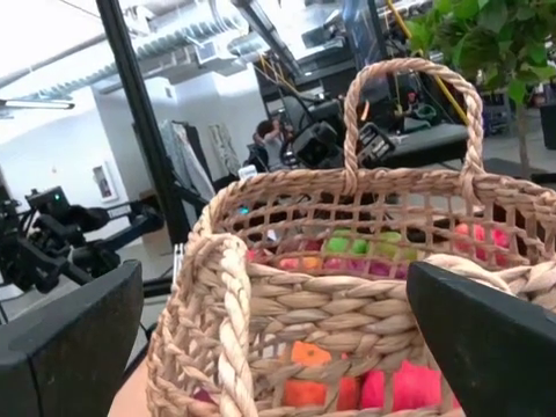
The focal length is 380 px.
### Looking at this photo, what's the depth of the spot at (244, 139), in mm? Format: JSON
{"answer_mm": 5604}

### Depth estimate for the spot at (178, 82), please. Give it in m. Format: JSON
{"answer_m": 5.442}

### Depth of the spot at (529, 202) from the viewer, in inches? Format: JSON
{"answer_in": 10.8}

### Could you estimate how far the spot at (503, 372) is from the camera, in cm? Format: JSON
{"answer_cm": 7.8}

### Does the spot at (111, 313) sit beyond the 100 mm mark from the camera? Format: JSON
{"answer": false}

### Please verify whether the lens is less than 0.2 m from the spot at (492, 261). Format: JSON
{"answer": false}

